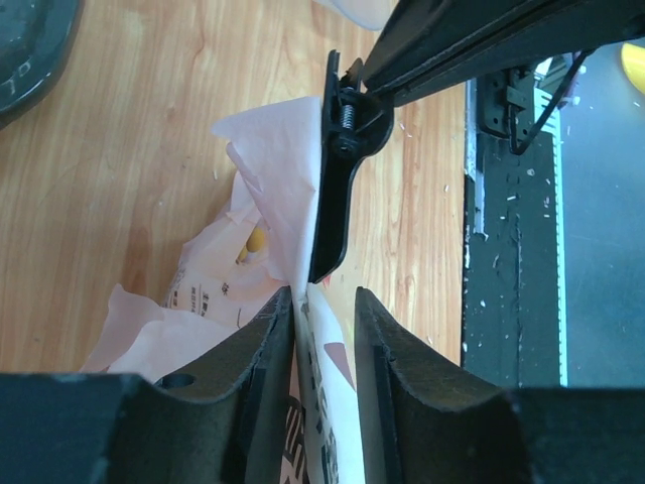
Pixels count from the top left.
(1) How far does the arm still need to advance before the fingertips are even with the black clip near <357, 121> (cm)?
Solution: Around 4.1 cm
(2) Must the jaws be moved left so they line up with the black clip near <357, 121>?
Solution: Nope
